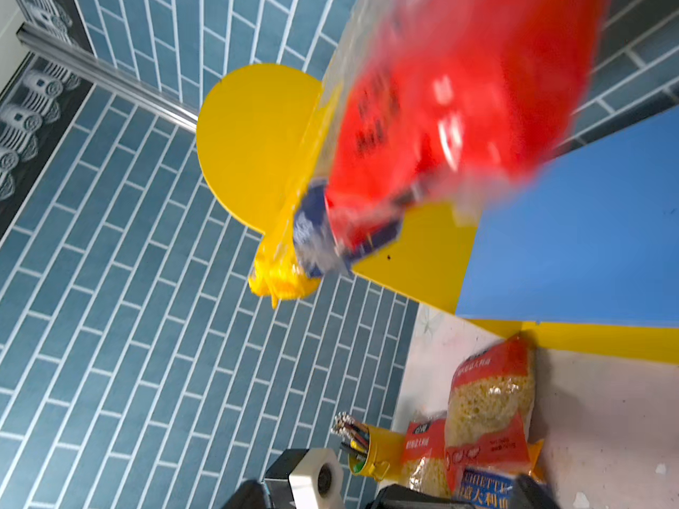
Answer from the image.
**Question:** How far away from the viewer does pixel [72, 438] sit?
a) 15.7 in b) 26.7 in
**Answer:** b

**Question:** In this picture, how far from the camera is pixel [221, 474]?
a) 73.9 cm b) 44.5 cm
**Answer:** a

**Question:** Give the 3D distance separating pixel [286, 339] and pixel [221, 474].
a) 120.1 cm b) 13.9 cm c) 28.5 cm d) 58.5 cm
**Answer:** c

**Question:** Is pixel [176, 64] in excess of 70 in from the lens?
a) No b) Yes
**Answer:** a

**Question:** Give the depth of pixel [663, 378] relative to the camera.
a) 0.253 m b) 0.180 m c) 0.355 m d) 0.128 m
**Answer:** c

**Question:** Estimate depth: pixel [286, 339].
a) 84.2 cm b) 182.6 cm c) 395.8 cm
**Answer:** a

